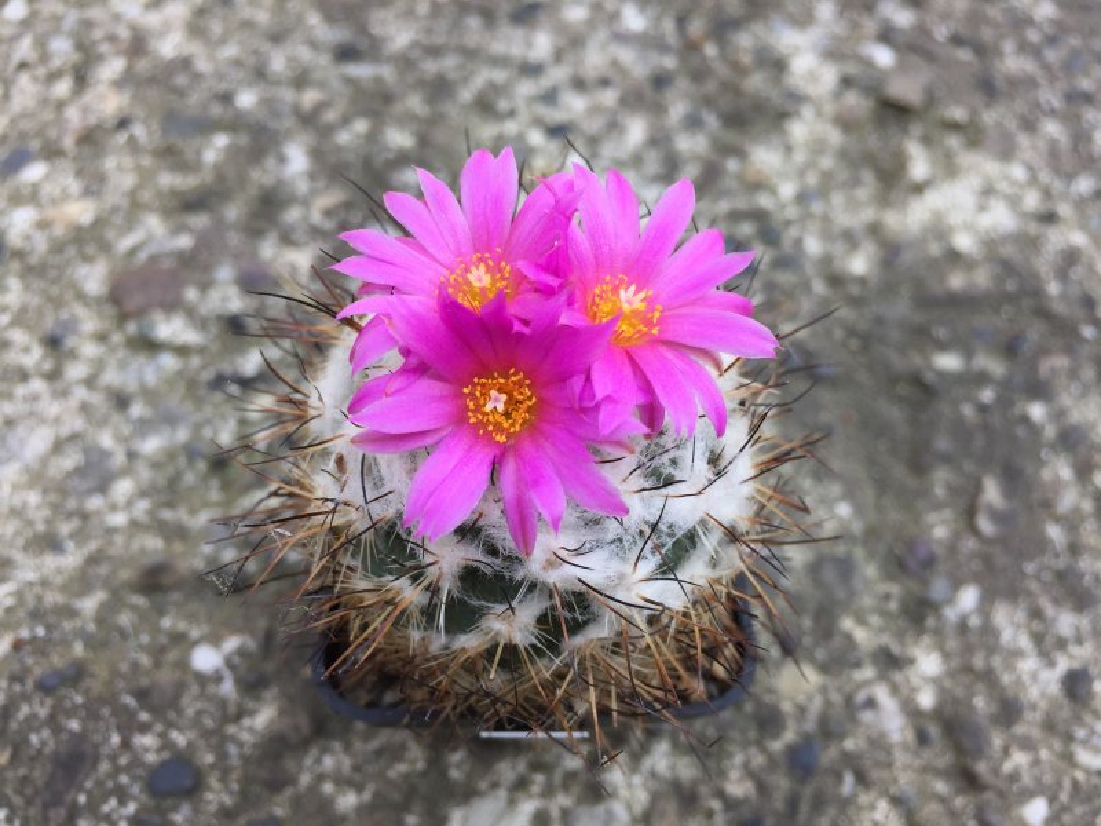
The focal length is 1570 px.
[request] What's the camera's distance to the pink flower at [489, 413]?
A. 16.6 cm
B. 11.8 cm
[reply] A
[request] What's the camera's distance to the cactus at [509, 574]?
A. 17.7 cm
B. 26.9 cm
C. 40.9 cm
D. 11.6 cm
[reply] A
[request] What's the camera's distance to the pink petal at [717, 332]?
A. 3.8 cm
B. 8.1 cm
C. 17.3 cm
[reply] C
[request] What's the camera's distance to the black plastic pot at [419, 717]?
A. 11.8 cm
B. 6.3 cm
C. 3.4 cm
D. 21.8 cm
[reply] D
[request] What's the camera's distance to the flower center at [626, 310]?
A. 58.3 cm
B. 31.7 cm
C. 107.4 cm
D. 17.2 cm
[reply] D
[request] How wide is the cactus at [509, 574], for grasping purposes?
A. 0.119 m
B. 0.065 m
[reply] B
